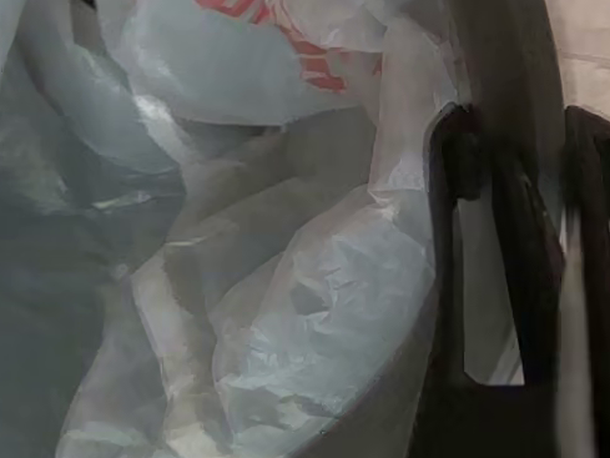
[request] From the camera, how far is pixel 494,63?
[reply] about 113 mm
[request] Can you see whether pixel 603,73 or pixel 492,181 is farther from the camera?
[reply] pixel 603,73
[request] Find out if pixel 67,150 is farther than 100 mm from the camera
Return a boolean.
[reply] true
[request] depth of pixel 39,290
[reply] about 230 mm
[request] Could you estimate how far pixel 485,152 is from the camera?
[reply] about 118 mm
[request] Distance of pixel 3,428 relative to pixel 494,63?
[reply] about 160 mm
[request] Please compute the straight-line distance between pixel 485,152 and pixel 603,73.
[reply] about 312 mm
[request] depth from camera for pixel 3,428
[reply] about 217 mm
